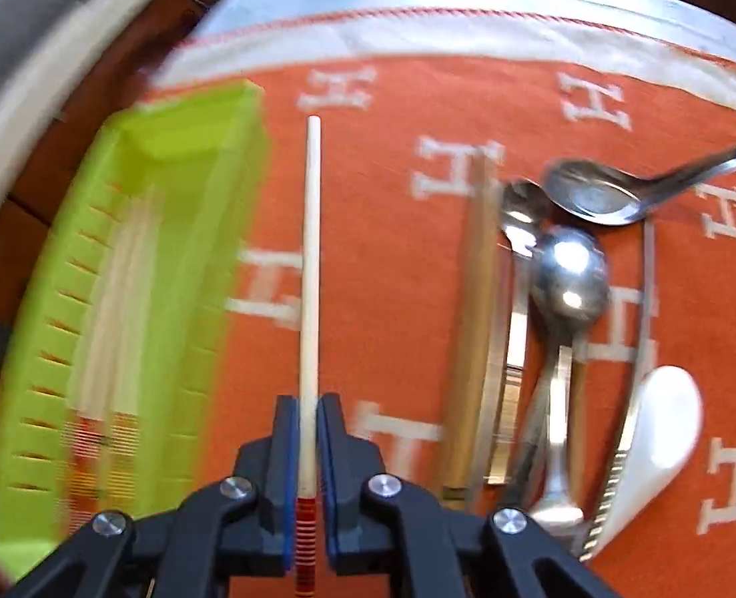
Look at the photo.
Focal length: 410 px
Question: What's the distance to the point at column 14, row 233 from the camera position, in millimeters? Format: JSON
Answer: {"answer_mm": 254}

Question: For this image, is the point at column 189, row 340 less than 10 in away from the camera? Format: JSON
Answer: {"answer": true}

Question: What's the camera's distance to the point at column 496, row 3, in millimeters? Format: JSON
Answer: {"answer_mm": 277}

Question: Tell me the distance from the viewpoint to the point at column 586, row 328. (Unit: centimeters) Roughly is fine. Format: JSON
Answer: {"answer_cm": 16}

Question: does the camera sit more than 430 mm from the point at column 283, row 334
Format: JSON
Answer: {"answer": false}

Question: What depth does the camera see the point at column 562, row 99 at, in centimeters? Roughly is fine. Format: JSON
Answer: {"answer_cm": 22}

